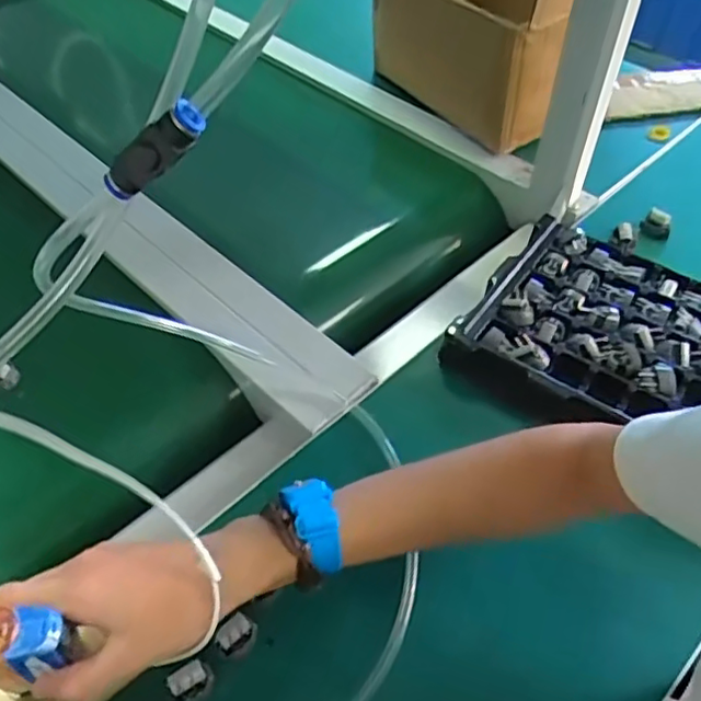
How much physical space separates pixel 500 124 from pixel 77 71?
4.276 ft

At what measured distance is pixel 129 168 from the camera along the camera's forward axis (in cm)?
26.5

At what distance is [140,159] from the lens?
0.262 metres

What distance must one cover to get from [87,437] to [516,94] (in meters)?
0.575

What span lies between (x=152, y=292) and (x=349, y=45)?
1.516 ft

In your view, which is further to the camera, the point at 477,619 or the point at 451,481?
the point at 477,619

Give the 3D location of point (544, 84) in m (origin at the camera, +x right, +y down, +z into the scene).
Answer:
(0.211, -0.288, 0.744)

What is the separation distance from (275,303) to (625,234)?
0.351 metres

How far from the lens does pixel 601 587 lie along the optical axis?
470 mm

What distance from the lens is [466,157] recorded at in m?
0.788

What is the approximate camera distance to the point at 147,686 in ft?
1.368

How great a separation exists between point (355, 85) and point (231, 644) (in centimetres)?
69.3

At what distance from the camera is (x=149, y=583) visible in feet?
1.245

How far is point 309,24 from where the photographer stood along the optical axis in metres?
0.925

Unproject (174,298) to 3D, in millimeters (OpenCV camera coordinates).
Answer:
(-168, -50, 656)

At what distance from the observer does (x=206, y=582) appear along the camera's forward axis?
382 millimetres

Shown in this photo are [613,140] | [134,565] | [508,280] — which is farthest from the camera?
[613,140]

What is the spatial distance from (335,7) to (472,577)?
0.723 meters

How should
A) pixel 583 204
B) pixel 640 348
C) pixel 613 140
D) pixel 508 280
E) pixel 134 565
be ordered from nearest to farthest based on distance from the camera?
1. pixel 134 565
2. pixel 640 348
3. pixel 508 280
4. pixel 583 204
5. pixel 613 140

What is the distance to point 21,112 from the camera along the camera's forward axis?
859mm

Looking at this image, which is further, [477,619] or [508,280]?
[508,280]

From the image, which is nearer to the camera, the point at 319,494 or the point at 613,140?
the point at 319,494

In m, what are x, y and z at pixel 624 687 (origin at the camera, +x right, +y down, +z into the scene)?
(0.177, 0.217, 0.442)
